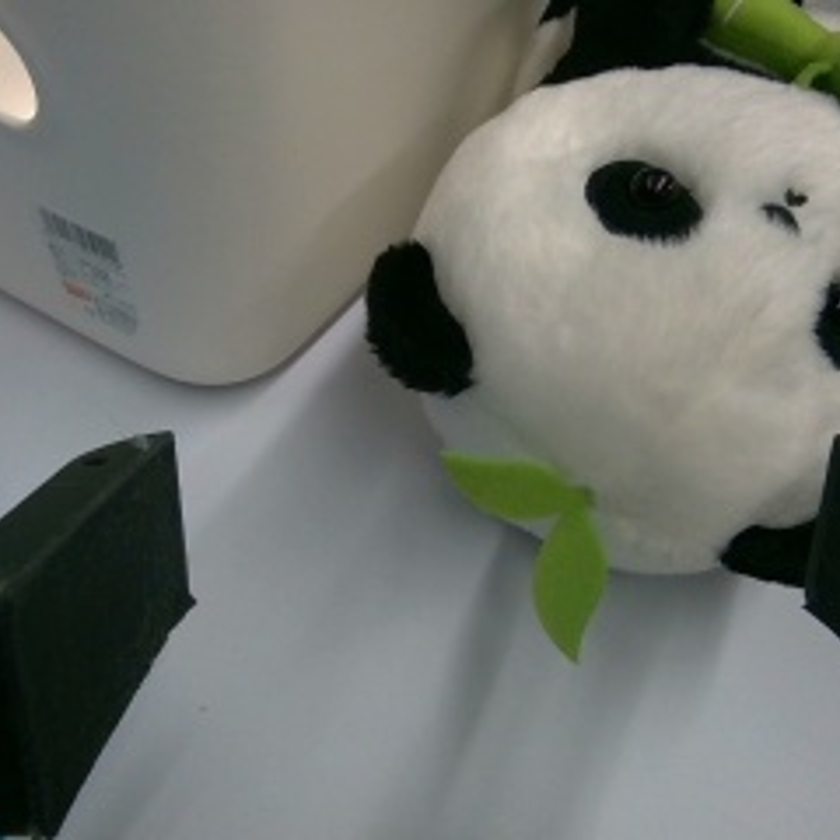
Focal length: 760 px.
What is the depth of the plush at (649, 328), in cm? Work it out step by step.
Actual size ~ 11.9 cm
Edge pixels: (493, 514), (839, 105)
Apparent size = sqrt((839 - 493)**2 + (514 - 105)**2) = 536 px
Depth = focal length * actual size / apparent size = 760 * 11.9 / 536 = 16.9 cm
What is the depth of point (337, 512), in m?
0.222
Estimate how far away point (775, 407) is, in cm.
15.7
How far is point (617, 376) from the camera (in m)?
0.157
